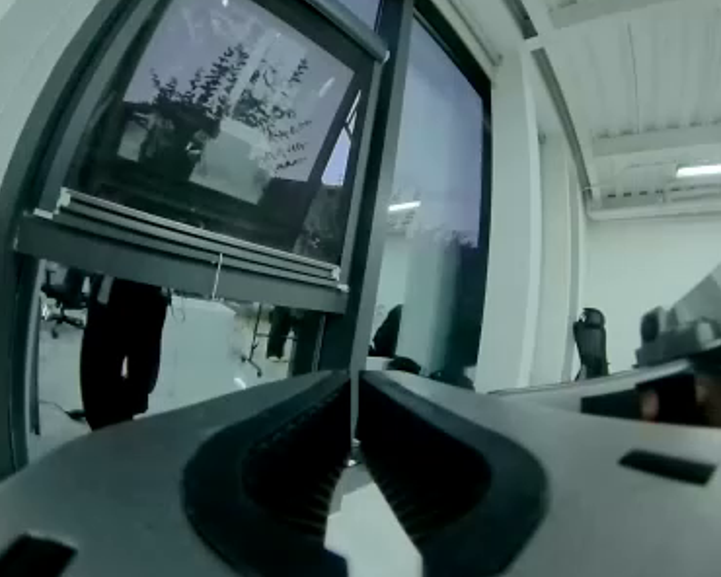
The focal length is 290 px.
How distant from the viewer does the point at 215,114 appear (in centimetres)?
52.9

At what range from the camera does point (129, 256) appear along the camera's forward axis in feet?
1.471

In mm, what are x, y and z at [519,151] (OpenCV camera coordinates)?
(822, -668, 1279)

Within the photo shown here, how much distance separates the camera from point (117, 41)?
0.332 metres

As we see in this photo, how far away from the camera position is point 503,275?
1315mm

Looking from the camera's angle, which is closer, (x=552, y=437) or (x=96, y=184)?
(x=552, y=437)

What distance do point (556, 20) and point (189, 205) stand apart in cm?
208.0

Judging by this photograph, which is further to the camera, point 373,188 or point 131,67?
point 373,188

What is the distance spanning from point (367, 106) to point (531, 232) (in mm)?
951

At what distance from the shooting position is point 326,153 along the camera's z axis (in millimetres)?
743

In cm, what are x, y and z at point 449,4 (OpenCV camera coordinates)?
(44.3, -131.7, 95.7)

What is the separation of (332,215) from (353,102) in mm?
372

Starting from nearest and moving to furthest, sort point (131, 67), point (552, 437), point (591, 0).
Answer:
point (552, 437) → point (131, 67) → point (591, 0)

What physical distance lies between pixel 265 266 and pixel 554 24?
2.005 meters

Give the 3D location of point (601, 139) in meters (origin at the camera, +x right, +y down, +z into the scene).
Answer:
(2.377, -1.323, 2.141)

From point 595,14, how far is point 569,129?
3.863 ft

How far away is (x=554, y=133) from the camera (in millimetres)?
1950

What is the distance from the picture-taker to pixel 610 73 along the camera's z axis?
1393mm

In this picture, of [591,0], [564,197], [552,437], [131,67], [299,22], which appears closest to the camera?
[552,437]

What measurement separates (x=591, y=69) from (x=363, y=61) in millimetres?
1965

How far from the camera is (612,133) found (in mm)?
2040

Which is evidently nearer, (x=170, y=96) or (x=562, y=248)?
(x=170, y=96)

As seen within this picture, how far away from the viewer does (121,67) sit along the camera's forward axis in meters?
0.364
